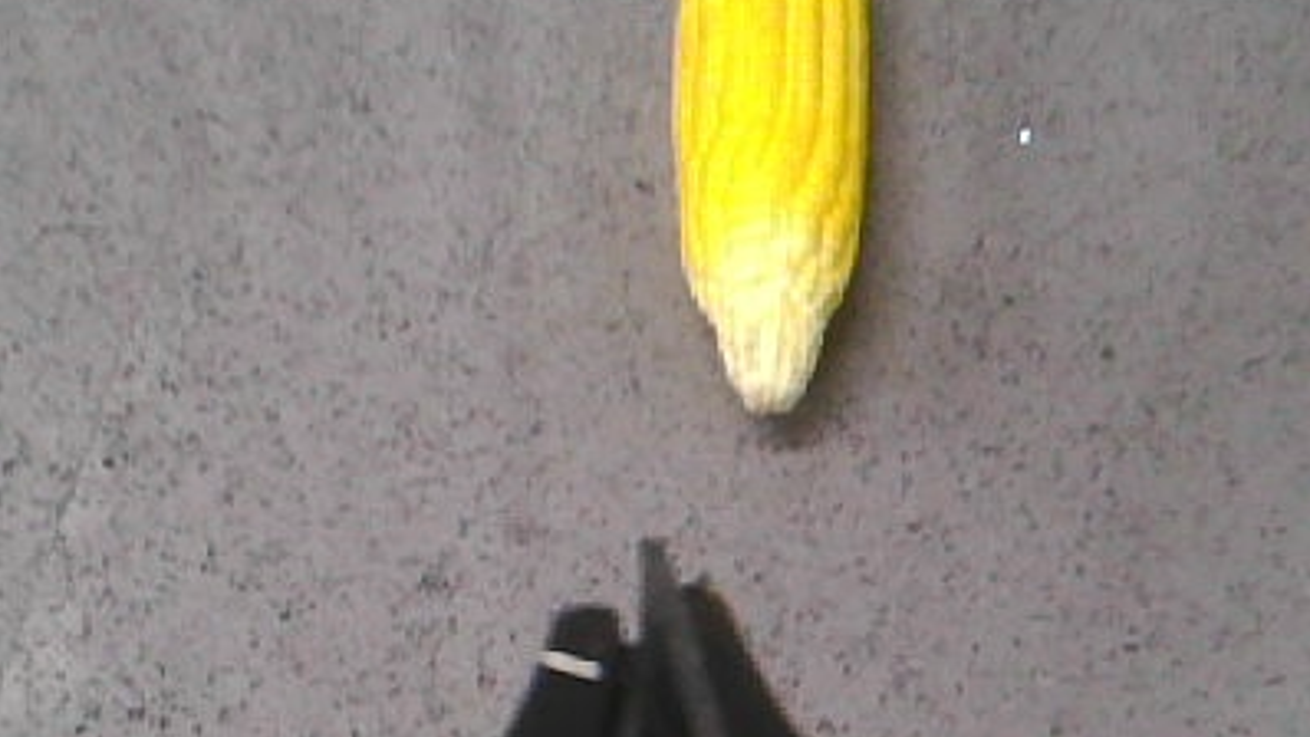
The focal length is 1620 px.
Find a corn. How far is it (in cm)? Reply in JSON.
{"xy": [771, 54], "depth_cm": 39.9}
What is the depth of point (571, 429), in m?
0.373
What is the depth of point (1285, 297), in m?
0.400
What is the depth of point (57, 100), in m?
0.455
